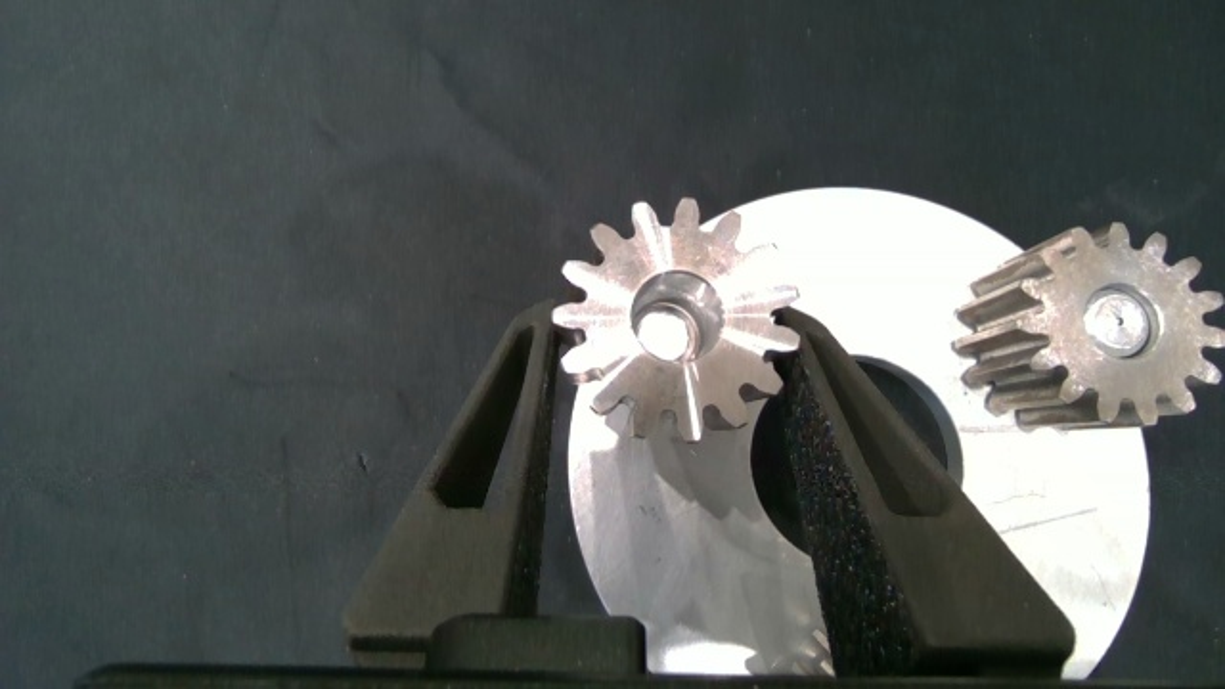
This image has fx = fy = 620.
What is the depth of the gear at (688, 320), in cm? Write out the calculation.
Actual size ≈ 3.7 cm
Endpoints: (554, 320), (772, 320)
Apparent size = 772 − 554 = 218 px
Depth = focal length × actual size / apparent size = 620 × 3.7 / 218 = 10.5 cm
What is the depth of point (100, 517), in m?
0.16
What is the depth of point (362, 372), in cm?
16.3
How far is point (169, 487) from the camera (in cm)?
15.9
